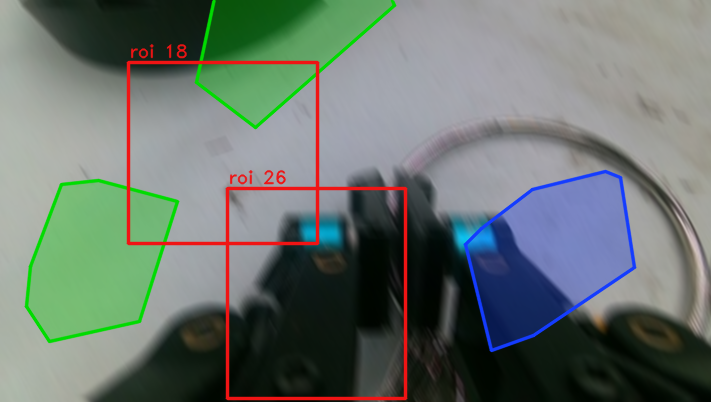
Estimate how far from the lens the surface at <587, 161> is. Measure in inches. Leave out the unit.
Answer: 4.7
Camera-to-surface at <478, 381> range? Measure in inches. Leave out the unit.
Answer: 2.6
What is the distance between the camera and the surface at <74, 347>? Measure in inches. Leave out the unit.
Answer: 4.2
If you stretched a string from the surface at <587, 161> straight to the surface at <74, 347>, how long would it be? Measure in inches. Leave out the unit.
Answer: 6.6
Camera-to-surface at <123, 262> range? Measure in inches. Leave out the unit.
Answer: 4.6
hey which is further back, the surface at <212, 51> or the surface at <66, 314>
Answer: surface at <212, 51>
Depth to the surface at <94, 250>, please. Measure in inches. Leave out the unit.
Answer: 4.7
